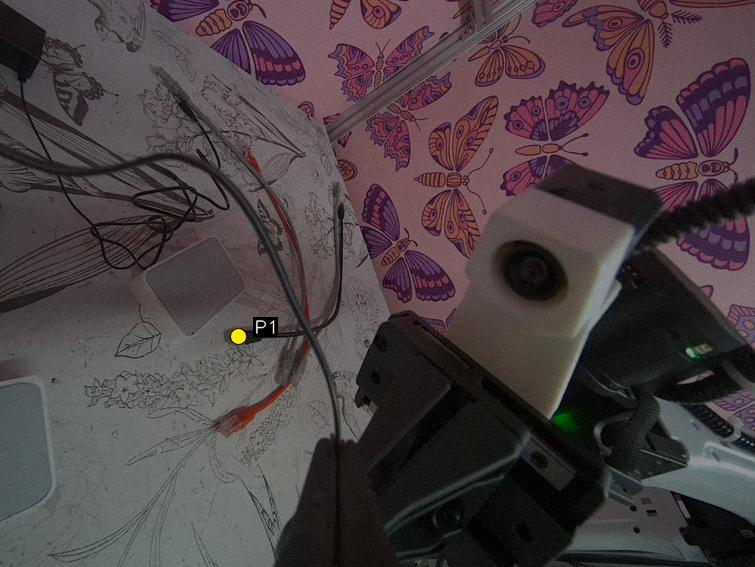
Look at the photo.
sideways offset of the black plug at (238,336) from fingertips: left 104 mm
